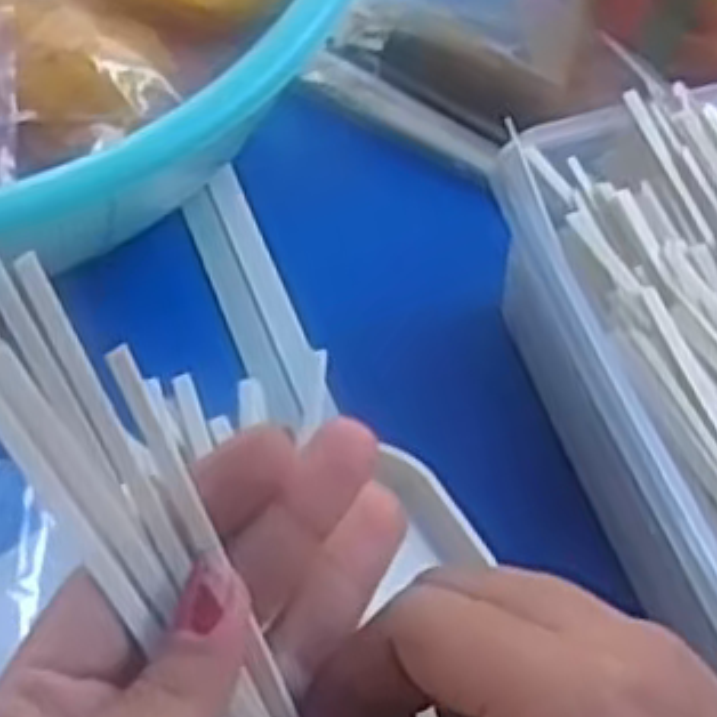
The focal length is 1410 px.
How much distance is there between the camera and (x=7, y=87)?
0.397 m

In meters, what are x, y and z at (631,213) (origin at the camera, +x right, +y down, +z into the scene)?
(0.080, -0.043, 0.410)

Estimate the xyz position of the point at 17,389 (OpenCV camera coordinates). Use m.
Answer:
(-0.070, 0.006, 0.298)

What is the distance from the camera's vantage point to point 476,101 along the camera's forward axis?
503mm

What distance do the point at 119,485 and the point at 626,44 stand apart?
277 millimetres

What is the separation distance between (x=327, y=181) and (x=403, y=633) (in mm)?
249

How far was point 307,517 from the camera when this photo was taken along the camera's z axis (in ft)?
0.985

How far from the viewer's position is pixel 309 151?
50.7 centimetres

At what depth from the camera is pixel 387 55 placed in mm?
525

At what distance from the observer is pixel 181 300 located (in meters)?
0.471

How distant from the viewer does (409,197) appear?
496 mm

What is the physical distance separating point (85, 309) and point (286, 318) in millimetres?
65

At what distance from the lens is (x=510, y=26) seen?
1.704ft

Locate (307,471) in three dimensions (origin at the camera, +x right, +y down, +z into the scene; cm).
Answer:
(-1.1, 2.4, 30.0)

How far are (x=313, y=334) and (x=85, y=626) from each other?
0.186m

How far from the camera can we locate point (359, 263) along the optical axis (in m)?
0.481
